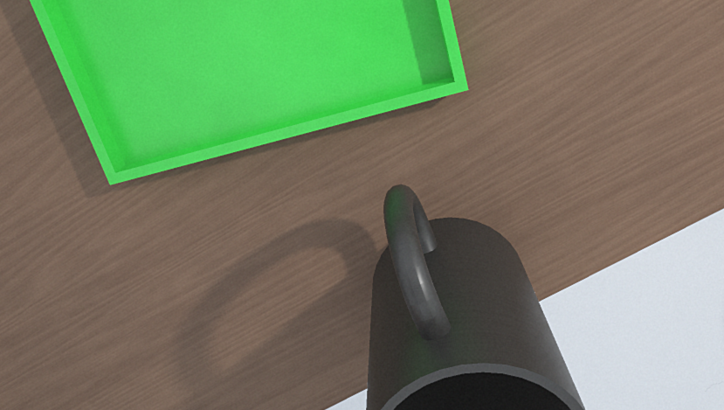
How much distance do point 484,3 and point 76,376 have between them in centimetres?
25.9

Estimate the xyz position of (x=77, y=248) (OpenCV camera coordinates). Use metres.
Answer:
(-0.130, 0.020, 0.296)

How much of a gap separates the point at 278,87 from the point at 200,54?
0.03m

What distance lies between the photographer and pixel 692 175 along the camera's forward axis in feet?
0.89

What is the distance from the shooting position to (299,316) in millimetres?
304

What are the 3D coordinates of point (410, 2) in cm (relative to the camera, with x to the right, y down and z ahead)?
(1.8, -7.8, 24.9)

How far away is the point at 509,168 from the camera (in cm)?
27.4

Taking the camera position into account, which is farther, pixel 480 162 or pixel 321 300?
pixel 321 300

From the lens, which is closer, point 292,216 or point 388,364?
point 388,364

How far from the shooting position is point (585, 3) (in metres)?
0.25

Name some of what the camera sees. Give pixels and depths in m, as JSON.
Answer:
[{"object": "mug", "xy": [471, 330], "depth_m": 0.198}, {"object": "tray", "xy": [240, 67], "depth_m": 0.260}]

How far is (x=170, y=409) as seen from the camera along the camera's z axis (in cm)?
32.6

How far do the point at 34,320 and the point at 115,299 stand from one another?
43mm

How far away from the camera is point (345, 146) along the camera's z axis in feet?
0.90

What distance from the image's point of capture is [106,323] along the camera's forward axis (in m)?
0.31

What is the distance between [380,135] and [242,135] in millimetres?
57

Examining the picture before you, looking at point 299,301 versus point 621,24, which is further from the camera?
point 299,301

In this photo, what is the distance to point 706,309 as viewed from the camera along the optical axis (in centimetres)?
29.6
